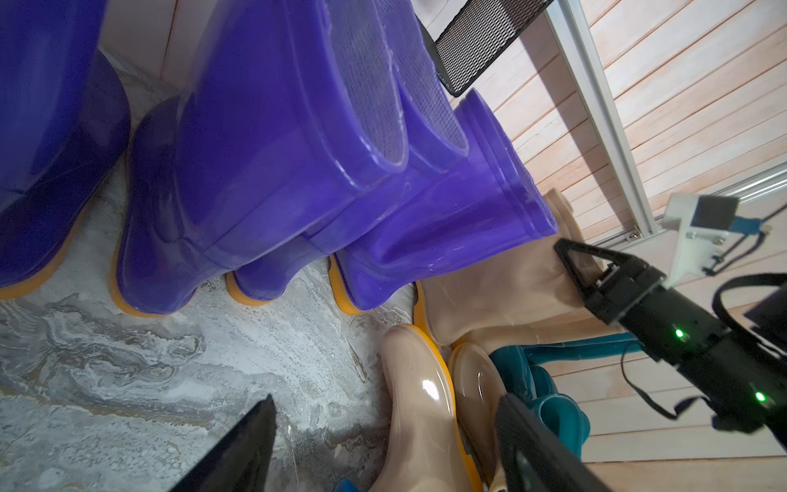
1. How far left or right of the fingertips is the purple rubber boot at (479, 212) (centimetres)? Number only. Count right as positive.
9.0
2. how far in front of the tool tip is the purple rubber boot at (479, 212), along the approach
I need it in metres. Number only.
0.192
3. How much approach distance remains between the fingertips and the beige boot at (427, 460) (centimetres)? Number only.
9.7
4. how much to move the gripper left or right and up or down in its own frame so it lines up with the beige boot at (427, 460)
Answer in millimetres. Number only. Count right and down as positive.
42, 214
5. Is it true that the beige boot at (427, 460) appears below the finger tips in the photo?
yes
